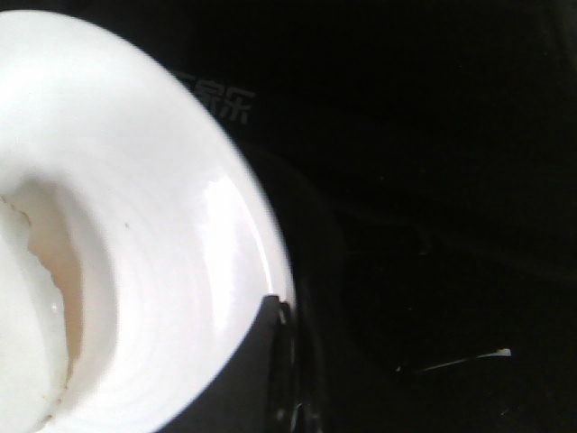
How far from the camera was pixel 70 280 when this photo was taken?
14.4cm

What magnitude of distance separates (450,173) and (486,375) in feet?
0.26

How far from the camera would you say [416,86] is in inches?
7.17

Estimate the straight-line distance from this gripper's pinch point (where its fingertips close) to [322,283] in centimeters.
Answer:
6.8

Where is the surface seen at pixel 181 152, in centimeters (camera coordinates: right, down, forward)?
(-2.9, -1.5, 12.6)

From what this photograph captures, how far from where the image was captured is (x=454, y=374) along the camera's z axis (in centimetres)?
17.1

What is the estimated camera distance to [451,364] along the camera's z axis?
172 mm

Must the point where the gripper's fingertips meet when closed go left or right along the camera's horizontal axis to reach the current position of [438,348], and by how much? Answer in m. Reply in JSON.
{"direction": "right", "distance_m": 0.056}

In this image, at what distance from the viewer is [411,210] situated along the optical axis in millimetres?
179

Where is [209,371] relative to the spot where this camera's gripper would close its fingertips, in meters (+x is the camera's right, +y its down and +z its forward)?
(-0.025, 0.016, 0.013)

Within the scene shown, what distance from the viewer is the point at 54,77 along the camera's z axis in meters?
0.13

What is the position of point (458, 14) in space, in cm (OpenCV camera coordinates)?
(7.0, -7.7, 18.1)

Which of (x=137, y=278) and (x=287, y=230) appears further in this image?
(x=287, y=230)

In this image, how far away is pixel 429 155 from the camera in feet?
0.59

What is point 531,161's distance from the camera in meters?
0.17

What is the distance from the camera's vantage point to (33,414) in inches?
5.63

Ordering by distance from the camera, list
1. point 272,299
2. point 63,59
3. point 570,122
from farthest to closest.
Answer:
point 570,122
point 63,59
point 272,299

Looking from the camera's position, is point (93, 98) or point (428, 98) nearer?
point (93, 98)

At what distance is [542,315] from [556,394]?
2.9cm

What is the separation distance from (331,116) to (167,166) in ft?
0.28

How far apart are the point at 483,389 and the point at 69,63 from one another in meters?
0.18

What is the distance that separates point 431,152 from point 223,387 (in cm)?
13.6

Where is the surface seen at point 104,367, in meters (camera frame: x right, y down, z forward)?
(-0.057, 0.051, 0.141)

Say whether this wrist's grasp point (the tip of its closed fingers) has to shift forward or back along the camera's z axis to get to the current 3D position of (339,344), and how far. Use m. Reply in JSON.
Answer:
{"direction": "back", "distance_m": 0.030}

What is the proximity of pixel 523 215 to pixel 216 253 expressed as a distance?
118mm

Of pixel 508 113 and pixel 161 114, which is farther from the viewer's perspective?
pixel 508 113

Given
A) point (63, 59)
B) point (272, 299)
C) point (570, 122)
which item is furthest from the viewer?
point (570, 122)
